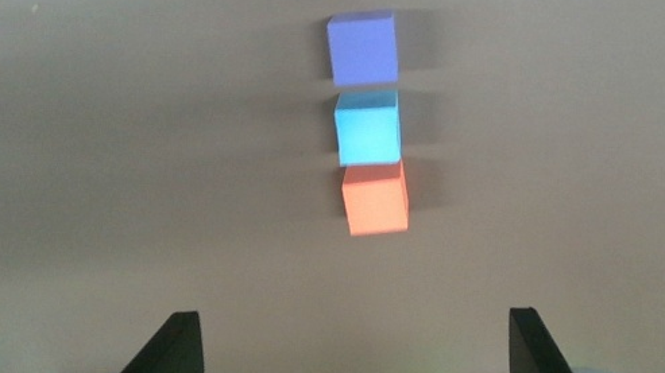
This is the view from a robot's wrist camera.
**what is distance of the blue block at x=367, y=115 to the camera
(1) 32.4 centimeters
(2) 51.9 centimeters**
(2) 51.9 centimeters

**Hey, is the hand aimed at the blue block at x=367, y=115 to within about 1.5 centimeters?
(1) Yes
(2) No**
(2) No

